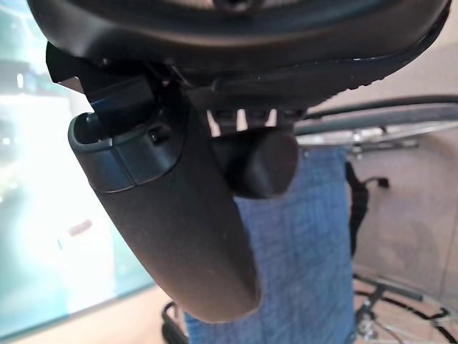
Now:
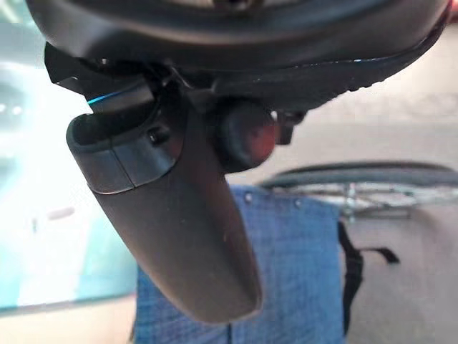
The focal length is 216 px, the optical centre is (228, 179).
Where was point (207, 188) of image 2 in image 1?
on the gripper
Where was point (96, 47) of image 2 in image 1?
on the gripper
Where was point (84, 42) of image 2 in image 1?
on the gripper
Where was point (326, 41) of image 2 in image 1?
on the gripper
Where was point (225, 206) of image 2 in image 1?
on the gripper
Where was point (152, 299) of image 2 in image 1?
hidden
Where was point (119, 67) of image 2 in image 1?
on the gripper
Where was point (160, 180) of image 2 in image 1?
on the gripper
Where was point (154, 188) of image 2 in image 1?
on the gripper
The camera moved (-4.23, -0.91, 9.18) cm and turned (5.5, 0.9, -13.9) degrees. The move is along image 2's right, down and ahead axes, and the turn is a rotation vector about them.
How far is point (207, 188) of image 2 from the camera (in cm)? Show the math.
In image 1: it moves with the camera, so can't triangulate
Estimated depth ≈ 6.9 cm
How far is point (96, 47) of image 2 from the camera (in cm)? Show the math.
In image 1: it moves with the camera, so can't triangulate
Estimated depth ≈ 4.7 cm
